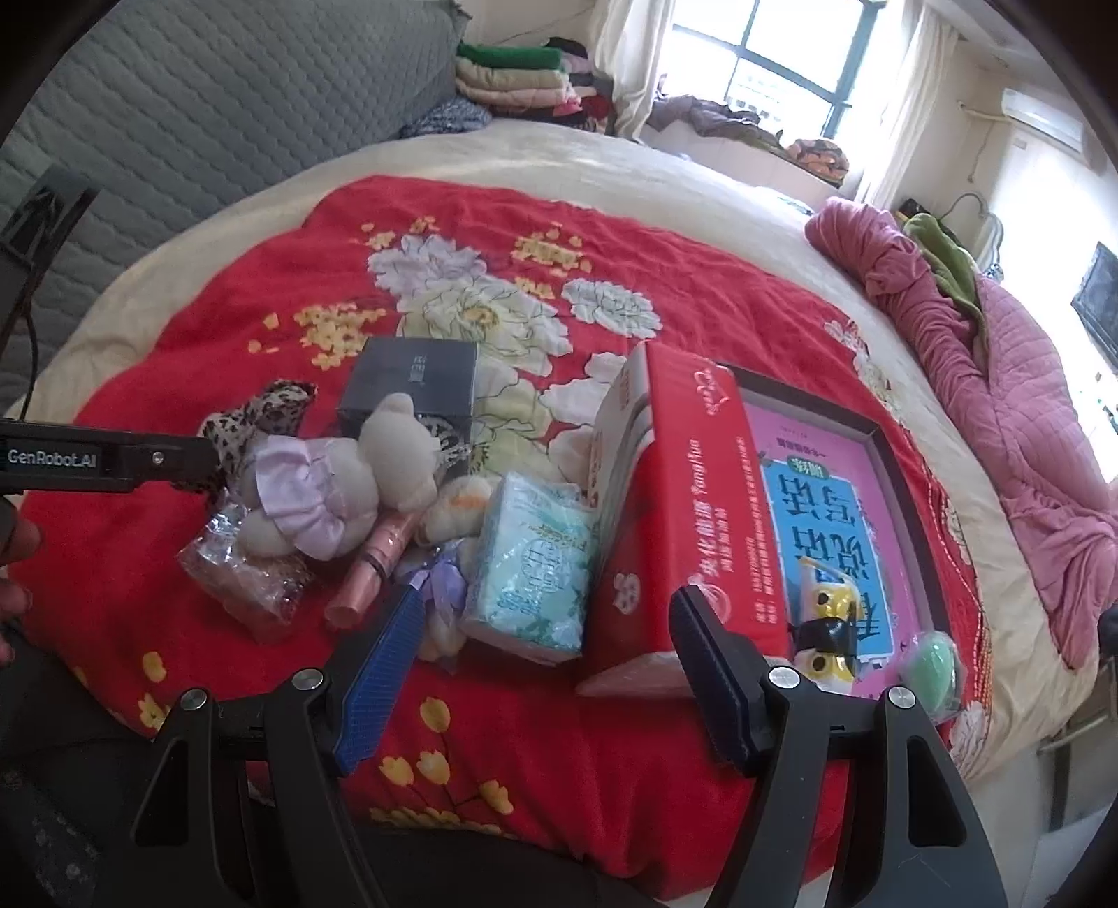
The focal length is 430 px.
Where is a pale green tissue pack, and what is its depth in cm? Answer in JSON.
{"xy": [535, 566], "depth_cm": 18.0}
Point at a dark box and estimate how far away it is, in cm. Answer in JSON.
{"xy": [413, 385], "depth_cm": 22.7}
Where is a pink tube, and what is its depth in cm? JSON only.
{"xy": [378, 559], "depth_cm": 18.4}
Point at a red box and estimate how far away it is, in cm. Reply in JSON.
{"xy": [671, 503], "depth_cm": 17.5}
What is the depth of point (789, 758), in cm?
5.2
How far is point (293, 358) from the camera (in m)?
0.297
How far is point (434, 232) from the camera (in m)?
0.472
